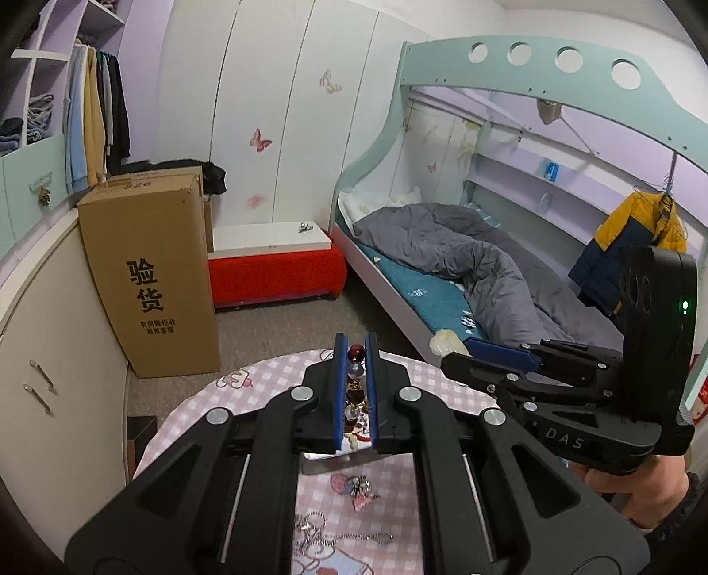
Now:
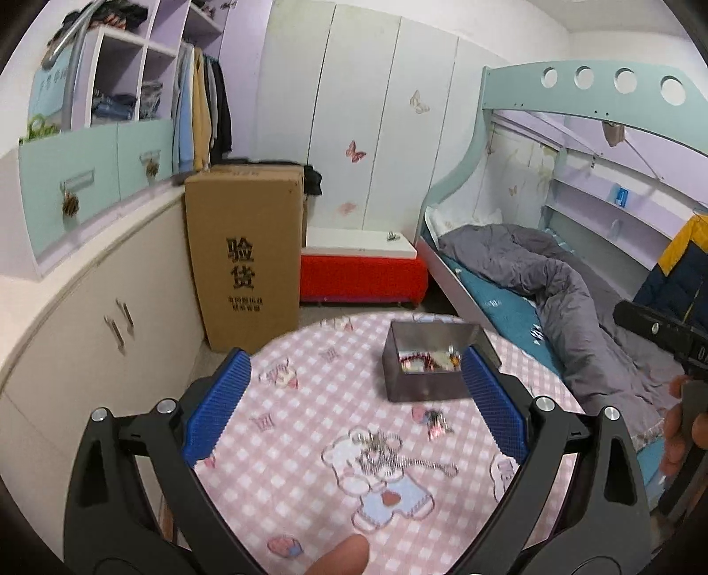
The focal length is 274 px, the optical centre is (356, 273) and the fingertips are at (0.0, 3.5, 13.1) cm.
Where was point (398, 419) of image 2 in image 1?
[316, 493]
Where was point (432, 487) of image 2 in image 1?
[367, 557]
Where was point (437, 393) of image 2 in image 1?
[357, 458]
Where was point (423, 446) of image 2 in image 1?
[349, 518]
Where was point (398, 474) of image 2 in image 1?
[329, 550]
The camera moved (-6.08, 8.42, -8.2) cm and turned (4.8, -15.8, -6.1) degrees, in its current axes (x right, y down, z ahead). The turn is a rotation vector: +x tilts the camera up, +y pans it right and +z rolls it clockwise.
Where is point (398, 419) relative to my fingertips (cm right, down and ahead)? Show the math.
Same point in image 1: (316, 493)
Lens distortion: too large to triangulate
Depth by eye ≈ 29.9 cm
Right of the camera ≈ 5.2 cm
Down from the camera ≈ 18.0 cm
From the fingertips = (right, down, depth) - fingertips = (5.2, 18.0, 29.9) - (0.0, 3.5, 13.1) = (5.2, 14.5, 16.8) cm
Would closing now pinch that exact spot? no
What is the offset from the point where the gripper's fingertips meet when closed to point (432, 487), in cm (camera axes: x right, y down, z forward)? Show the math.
Same point in image 1: (367, 557)
Lens distortion: too large to triangulate
Depth by eye ≈ 21.8 cm
Right of the camera ≈ 8.3 cm
Down from the camera ≈ 23.0 cm
From the fingertips = (right, down, depth) - fingertips = (8.3, 23.0, 21.8) - (0.0, 3.5, 13.1) = (8.3, 19.5, 8.7) cm
Would closing now pinch that exact spot? no
